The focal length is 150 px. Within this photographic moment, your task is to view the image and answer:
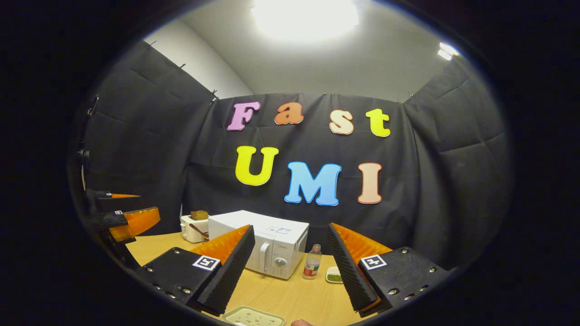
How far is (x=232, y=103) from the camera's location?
4.015 feet

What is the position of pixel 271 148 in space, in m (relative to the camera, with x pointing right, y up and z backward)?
(-0.136, 0.142, -1.017)

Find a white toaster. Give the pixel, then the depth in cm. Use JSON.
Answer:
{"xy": [189, 233], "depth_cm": 57.2}

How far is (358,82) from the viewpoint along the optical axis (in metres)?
1.821

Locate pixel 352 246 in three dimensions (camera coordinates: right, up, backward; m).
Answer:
(0.052, -0.077, -0.098)

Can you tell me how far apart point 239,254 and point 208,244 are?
0.028 meters

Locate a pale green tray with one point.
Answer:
(253, 316)

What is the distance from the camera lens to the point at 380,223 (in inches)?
28.20

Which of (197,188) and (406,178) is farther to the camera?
(197,188)

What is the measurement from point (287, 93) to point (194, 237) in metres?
1.355

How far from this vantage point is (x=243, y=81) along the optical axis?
236.4 cm

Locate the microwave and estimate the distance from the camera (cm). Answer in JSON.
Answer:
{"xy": [267, 244], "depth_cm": 44.4}

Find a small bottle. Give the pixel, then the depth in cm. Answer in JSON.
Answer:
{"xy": [311, 268], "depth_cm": 45.3}

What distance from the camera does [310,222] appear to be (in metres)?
0.856

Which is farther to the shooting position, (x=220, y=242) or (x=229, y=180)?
(x=229, y=180)

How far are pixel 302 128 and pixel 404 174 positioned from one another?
78.5 centimetres

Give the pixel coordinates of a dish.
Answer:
[334, 275]

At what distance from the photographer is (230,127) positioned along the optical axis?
1.139 metres

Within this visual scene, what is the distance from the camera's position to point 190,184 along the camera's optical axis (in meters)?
1.085

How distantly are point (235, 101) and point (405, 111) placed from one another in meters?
1.476

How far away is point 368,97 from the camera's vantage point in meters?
0.946
